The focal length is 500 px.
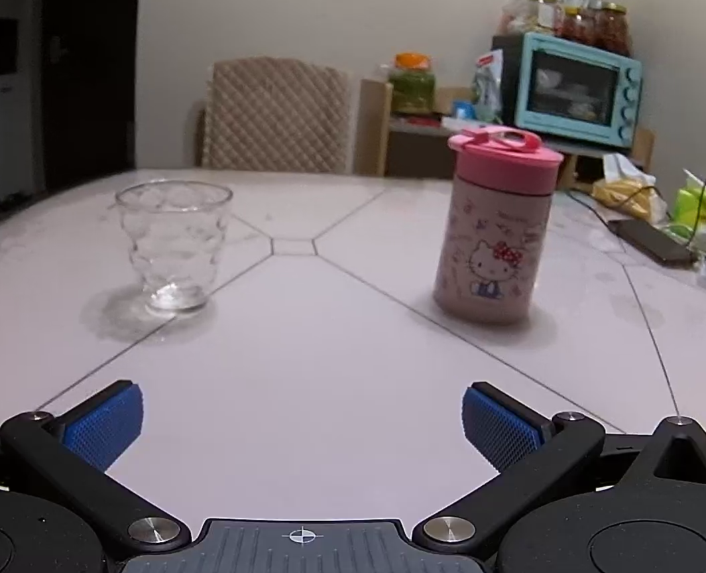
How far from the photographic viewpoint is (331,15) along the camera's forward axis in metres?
1.412

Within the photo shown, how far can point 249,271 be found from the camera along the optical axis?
0.459 m

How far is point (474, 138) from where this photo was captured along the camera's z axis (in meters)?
0.360

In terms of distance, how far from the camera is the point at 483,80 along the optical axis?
1394 mm

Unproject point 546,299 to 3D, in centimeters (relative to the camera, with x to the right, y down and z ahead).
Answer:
(19.0, 1.4, 46.5)

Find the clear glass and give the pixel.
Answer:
(174, 246)

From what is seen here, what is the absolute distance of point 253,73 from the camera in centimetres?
132.8

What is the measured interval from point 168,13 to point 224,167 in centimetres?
55.5

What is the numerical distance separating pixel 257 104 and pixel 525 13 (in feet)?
2.840

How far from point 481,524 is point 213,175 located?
0.769m

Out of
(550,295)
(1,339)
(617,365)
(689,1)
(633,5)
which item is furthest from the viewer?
(633,5)

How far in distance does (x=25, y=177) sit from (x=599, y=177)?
318.1 cm

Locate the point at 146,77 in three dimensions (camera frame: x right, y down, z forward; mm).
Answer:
(-651, -671, 1407)

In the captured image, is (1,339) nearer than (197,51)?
Yes

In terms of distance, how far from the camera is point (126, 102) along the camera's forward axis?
2.683 m

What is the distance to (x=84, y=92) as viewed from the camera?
8.743ft

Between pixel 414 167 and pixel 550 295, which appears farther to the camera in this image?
pixel 414 167

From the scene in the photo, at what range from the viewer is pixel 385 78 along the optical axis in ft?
4.739
